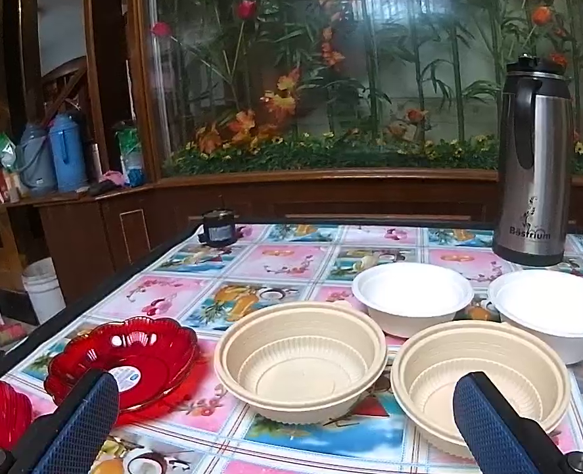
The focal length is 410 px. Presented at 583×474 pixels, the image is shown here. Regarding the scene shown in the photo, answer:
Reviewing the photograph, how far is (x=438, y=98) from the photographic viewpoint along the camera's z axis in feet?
4.322

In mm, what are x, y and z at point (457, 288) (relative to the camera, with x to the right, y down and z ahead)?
(182, 55, 415)

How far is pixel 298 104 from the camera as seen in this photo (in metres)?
1.419

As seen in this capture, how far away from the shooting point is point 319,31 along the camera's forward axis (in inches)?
51.59

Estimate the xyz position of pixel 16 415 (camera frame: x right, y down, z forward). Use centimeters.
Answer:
(-22.8, 14.4, 25.5)

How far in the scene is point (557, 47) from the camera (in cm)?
111.9

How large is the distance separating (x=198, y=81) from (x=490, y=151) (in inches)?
44.45

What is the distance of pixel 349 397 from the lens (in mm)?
270

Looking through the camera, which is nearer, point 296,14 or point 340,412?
point 340,412

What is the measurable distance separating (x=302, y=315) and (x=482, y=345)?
17.6cm

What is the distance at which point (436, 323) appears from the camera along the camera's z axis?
36.6 centimetres

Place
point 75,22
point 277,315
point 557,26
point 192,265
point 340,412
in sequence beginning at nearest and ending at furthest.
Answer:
point 340,412
point 277,315
point 192,265
point 557,26
point 75,22

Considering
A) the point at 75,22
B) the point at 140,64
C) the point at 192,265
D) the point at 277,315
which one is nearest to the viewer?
the point at 277,315

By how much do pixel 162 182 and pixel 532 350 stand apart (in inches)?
59.40

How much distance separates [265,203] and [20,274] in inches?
59.01

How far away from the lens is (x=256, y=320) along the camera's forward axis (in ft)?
1.250

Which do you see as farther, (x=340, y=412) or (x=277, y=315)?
(x=277, y=315)

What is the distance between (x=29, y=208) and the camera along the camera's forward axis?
1889mm

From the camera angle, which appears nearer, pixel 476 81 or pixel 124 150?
pixel 476 81

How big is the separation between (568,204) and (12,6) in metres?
2.665

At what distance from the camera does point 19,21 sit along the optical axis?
1.713 meters

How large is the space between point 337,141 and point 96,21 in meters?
1.173

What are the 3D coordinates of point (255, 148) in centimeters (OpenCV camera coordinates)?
(-13.6, -33.4, 150.9)
